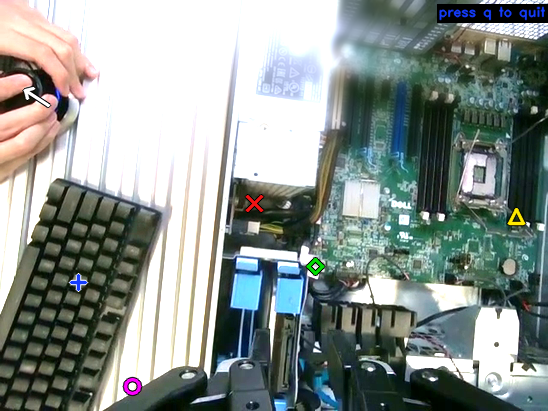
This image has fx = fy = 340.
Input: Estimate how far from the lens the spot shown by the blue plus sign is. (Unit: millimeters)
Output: About 359 mm
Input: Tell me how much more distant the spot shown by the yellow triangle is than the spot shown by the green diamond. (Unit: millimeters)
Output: About 60 mm
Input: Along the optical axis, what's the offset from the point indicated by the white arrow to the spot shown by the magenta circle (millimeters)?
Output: About 62 mm
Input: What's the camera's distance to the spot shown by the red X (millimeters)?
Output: About 396 mm
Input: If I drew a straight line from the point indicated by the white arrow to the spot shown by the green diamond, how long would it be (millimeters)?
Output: About 340 mm
